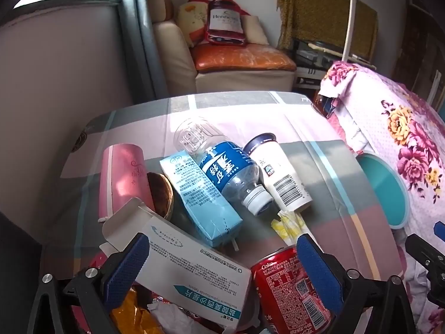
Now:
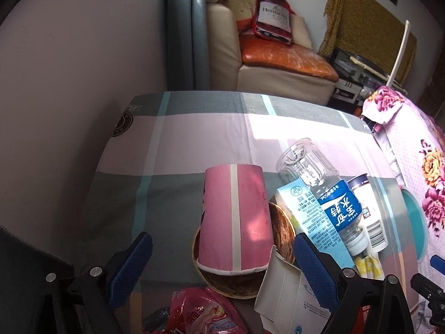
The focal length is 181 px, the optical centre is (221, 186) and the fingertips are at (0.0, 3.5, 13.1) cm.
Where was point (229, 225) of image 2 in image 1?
[105, 186]
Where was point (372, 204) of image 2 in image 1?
[277, 161]
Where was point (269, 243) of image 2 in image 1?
[134, 197]
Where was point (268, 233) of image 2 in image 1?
[134, 190]
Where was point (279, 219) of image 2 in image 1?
[164, 184]
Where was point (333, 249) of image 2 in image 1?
[211, 204]
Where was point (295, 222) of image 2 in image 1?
[171, 183]
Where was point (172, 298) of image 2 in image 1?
[95, 257]
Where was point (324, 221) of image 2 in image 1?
[200, 180]
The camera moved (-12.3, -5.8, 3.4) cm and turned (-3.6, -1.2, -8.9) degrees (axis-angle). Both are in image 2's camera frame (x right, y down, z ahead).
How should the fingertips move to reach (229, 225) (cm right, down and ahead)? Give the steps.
In image 1: (105, 186)
Lens distortion: too large to triangulate
Depth by eye ≈ 13.3 cm
Right of the camera = (x − centre x) × depth ÷ focal length = (229 − 221) × 13.3 ÷ 181 = 0.6 cm
Down from the camera = (y − centre y) × depth ÷ focal length = (225 − 186) × 13.3 ÷ 181 = 2.9 cm
From the fingertips = (right, down, depth) − fingertips = (0.6, 2.9, 13.3) − (0.0, 3.5, 13.1) = (0.6, -0.6, 0.2) cm
Between the fingers? yes
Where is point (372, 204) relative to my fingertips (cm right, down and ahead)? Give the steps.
In image 1: (277, 161)
Lens distortion: too large to triangulate
Depth by eye ≈ 17.9 cm
Right of the camera ≈ 20.1 cm
Down from the camera ≈ 2.5 cm
From the fingertips = (right, down, depth) − fingertips = (20.1, 2.5, 17.9) − (0.0, 3.5, 13.1) = (20.1, -1.0, 4.8) cm
Between the fingers? no
